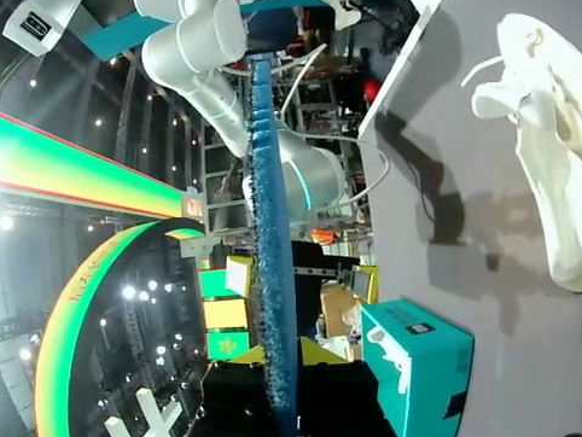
Query: what depth is the point at column 143, row 308 at
Use a full sentence.
Result: The camera is separated from the point at column 143, row 308 by 5.04 meters.
Query: Which has the lower depth value, the point at column 449, row 334 or the point at column 505, row 343? Use a full sentence.
Result: Of the point at column 505, row 343 and the point at column 449, row 334, the one nearer the lens is the point at column 505, row 343.
Query: Compute the norm of the vector from the point at column 116, row 209 to the point at column 143, row 308. Use a full sentence.
Result: A straight line from the point at column 116, row 209 to the point at column 143, row 308 would be 2.40 meters long.
Query: From the viewpoint of this shot, is the point at column 116, row 209 under 1.9 meters away?
Result: no
Query: How far from the camera would you say the point at column 226, row 209 is? Use a full sentence.
Result: Along the camera's viewing axis, the point at column 226, row 209 is 2.33 meters out.
Query: Out of the point at column 155, row 161 and the point at column 108, row 194, which one is the farther away? Use a full sentence.
Result: Between the point at column 155, row 161 and the point at column 108, row 194, the one lying at greater depth is the point at column 155, row 161.
Query: Tell me the distance between the point at column 505, row 343 and the point at column 108, row 194. Use a full sentence.
Result: The segment joining the point at column 505, row 343 and the point at column 108, row 194 has a length of 5.51 meters.
